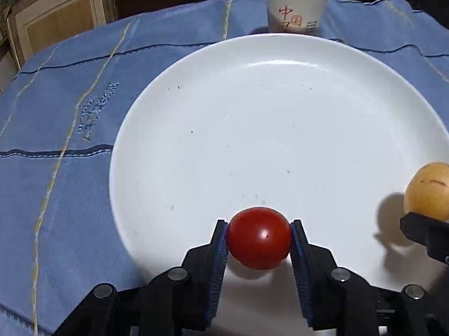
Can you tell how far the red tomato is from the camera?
104 millimetres or so.
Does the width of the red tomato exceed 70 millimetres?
no
